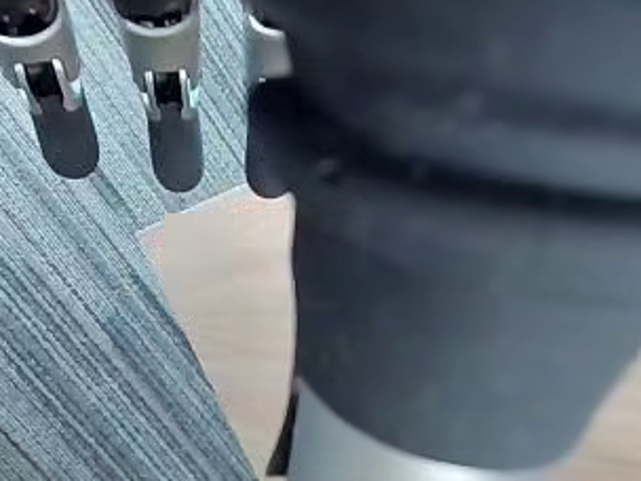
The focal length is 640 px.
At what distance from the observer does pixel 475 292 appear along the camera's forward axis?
0.05 meters

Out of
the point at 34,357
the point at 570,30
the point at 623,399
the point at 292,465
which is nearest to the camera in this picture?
the point at 570,30

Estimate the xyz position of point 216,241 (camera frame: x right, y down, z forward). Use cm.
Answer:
(-7.7, 0.1, 46.9)

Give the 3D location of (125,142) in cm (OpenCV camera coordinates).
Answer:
(-19.7, -9.9, 64.0)

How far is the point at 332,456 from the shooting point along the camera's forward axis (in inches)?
2.41

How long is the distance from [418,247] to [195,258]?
1.531 feet

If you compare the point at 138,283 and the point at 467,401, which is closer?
the point at 467,401

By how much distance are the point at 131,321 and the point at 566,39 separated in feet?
2.00

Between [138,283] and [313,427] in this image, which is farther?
[138,283]

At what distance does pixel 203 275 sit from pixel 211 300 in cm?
2.3

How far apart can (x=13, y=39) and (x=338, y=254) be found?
0.373 ft

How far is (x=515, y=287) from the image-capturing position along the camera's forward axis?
4.9 centimetres

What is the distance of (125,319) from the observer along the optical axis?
1.997ft

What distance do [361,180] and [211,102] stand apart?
2.256 feet

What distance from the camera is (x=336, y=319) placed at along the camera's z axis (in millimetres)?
55

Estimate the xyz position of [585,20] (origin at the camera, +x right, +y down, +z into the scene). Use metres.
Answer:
(0.016, -0.014, 0.044)

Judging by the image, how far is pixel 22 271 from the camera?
55.8cm

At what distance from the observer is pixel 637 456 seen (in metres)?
0.28

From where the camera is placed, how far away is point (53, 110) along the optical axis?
16.3cm

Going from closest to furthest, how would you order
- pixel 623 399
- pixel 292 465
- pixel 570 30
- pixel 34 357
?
pixel 570 30 → pixel 292 465 → pixel 623 399 → pixel 34 357

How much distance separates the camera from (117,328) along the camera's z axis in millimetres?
603
